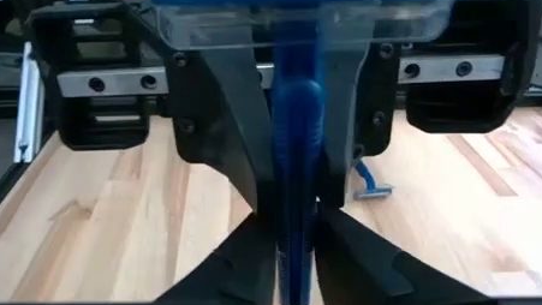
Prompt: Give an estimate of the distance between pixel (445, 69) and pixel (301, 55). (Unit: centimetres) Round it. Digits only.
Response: 9

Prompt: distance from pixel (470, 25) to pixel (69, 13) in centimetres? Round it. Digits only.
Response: 15

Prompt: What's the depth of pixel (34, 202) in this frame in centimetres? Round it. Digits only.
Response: 39

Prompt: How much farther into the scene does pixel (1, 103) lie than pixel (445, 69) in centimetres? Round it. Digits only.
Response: 38

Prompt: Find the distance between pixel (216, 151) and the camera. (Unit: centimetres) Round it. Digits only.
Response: 14

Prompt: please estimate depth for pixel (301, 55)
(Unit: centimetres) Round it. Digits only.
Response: 8

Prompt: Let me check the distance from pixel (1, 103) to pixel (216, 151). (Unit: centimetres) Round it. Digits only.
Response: 53

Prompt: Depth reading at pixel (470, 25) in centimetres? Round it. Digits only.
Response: 15

